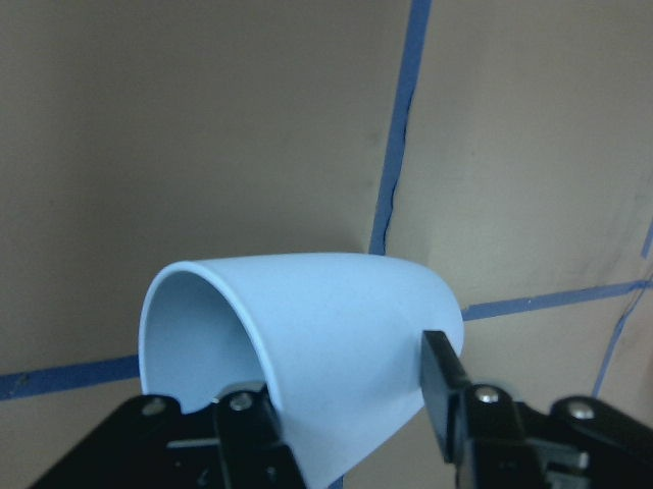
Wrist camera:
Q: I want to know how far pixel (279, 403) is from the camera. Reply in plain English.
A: The depth of pixel (279, 403) is 11 centimeters.
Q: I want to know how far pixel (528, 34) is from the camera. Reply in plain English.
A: The depth of pixel (528, 34) is 23 centimeters.
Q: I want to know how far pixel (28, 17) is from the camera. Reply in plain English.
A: The depth of pixel (28, 17) is 13 centimeters.
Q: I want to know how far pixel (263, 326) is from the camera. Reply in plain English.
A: The depth of pixel (263, 326) is 12 centimeters.
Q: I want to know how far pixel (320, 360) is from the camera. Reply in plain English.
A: The depth of pixel (320, 360) is 13 centimeters.
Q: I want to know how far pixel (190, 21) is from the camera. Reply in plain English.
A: The depth of pixel (190, 21) is 15 centimeters.
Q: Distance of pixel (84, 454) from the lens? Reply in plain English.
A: The distance between the camera and pixel (84, 454) comes out to 9 centimeters.
